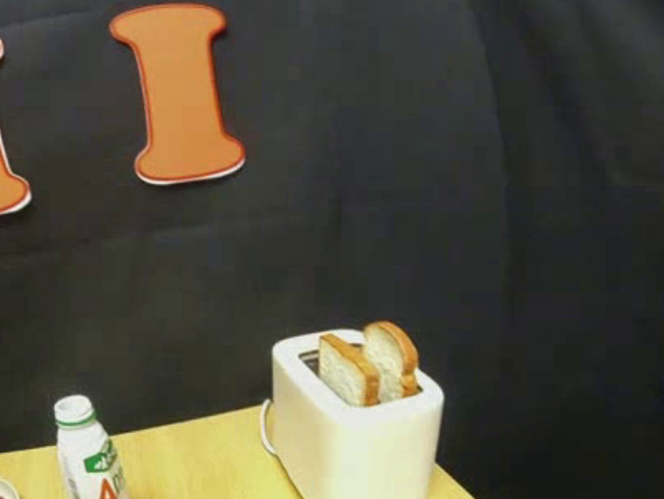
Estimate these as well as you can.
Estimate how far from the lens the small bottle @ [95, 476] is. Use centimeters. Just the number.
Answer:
42.6
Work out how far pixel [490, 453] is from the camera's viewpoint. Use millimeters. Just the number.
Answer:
973
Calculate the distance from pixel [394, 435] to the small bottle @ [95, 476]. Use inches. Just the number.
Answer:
11.4
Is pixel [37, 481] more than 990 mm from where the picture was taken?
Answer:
no
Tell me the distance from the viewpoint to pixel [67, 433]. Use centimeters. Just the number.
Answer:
42.3
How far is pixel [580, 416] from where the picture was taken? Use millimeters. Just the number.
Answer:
810
